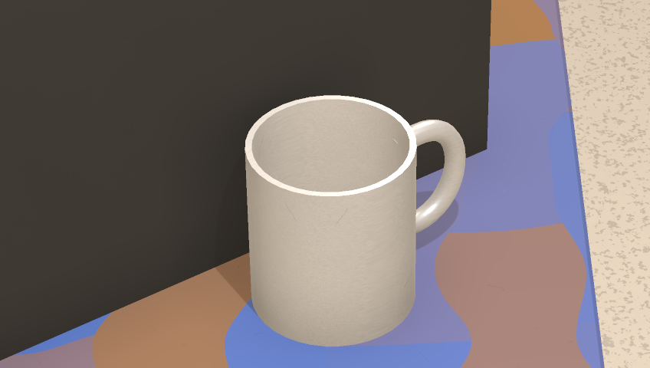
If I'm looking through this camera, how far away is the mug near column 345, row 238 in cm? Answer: 107.7 centimetres
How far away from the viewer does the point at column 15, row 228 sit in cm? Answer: 107.5 centimetres
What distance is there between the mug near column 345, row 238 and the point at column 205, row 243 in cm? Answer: 9.7 centimetres
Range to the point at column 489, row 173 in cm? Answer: 121.6 centimetres
